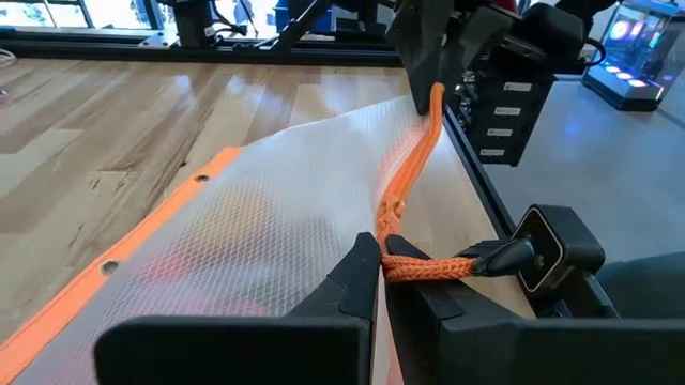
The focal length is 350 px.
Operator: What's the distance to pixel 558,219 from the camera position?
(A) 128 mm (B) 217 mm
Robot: B
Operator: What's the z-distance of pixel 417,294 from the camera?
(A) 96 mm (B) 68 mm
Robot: B
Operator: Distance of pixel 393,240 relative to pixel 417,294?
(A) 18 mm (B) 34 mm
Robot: B
